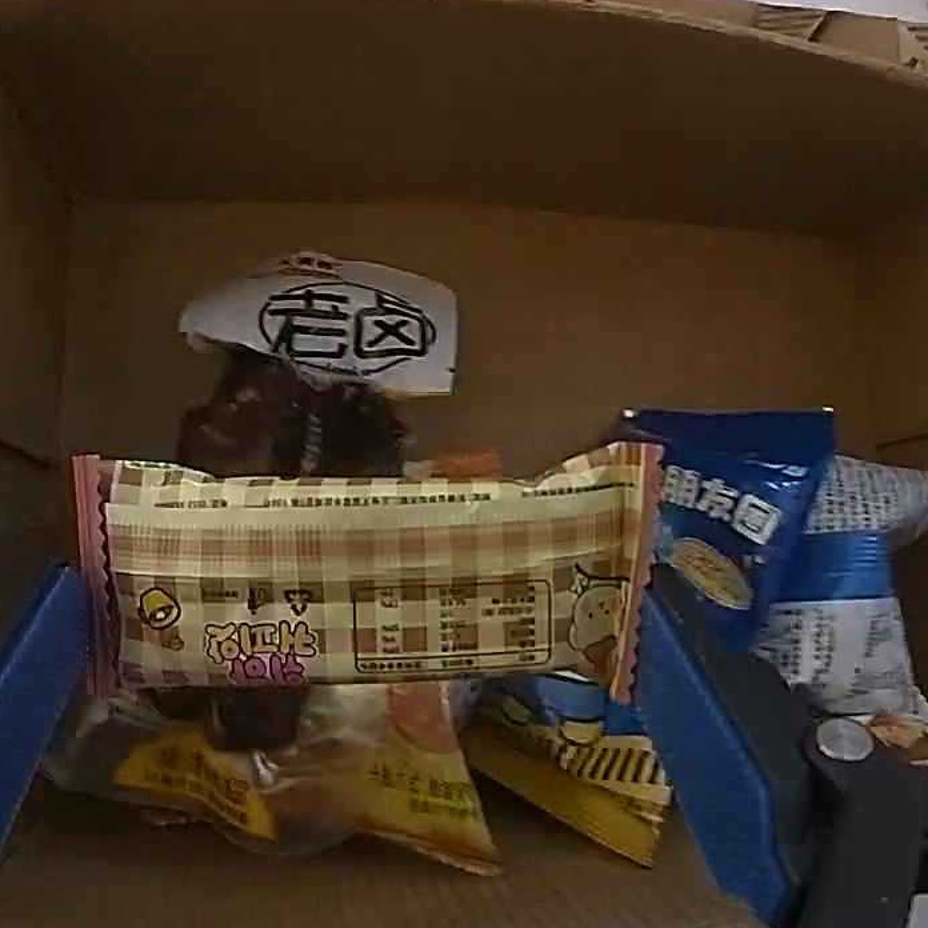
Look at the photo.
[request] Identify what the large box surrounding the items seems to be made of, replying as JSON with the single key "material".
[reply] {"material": "cardboard"}
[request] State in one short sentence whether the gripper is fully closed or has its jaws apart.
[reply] The gripper's jaws are apart.
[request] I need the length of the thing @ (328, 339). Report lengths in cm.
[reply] My estimate is 6.6 cm.
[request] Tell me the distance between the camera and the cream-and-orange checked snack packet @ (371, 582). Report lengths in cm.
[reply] Roughly 11.2 cm.
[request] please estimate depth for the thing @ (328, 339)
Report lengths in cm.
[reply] The thing @ (328, 339) sits about 20.5 cm away.
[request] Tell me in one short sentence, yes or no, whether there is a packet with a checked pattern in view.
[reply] Yes, there is a packet with a checked pattern in view.
